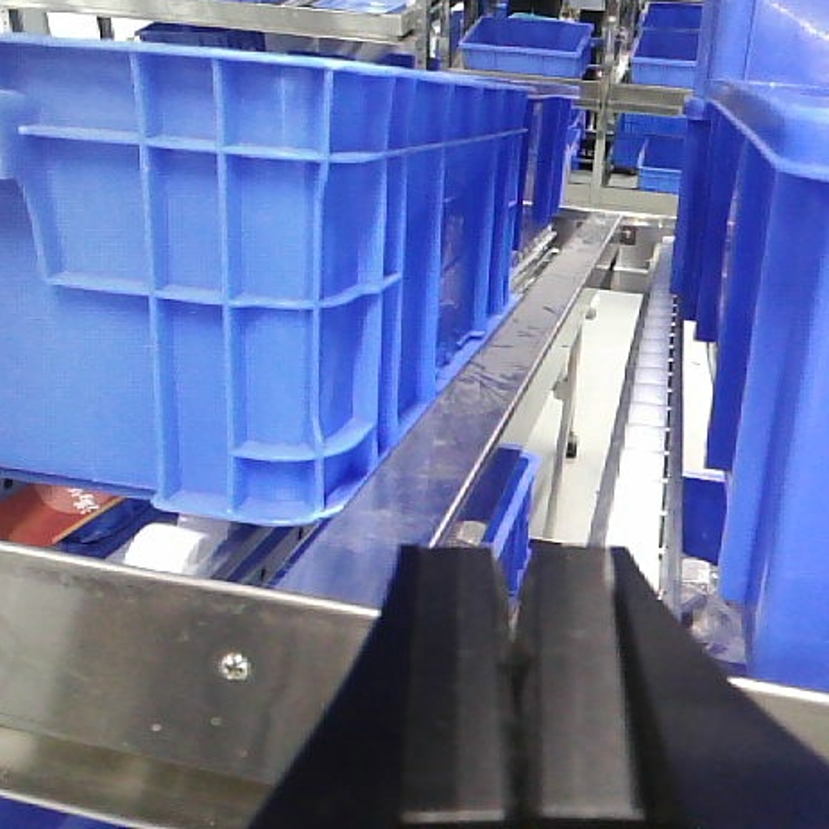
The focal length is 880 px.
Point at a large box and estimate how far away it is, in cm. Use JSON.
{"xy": [264, 256], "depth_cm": 29.4}
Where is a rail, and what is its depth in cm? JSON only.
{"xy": [104, 652], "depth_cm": 26.2}
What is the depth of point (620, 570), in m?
0.108
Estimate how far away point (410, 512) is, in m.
0.317
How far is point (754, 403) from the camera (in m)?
0.278
